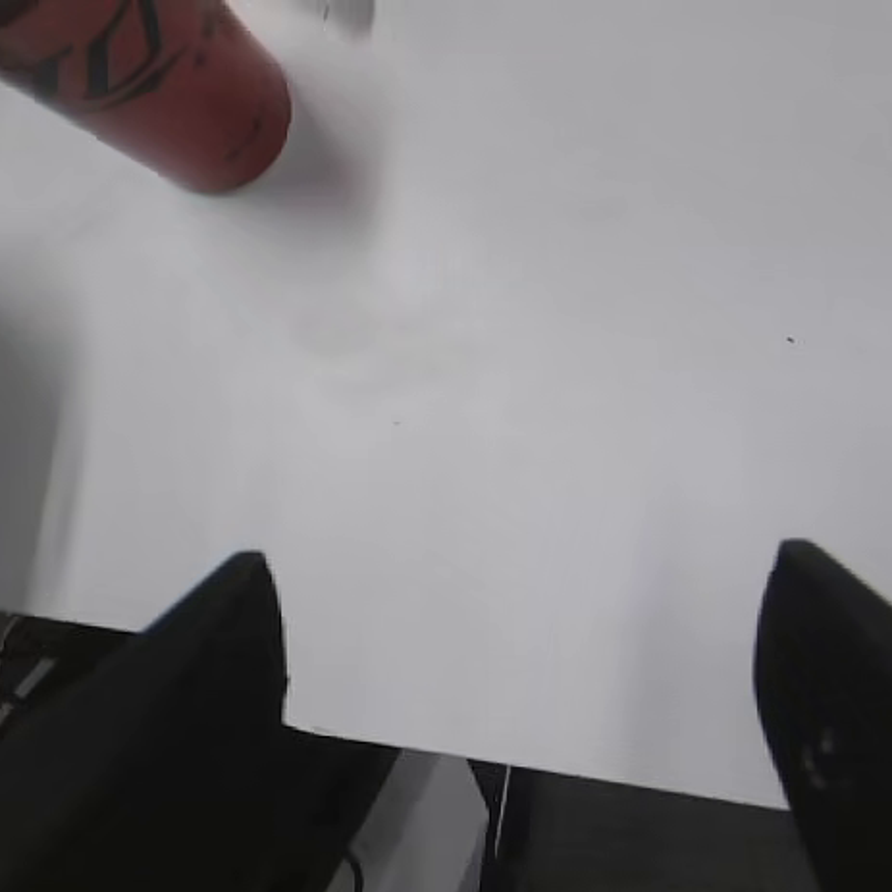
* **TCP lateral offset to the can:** Left 3.5 inches
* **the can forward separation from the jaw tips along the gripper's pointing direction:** 6.4 inches
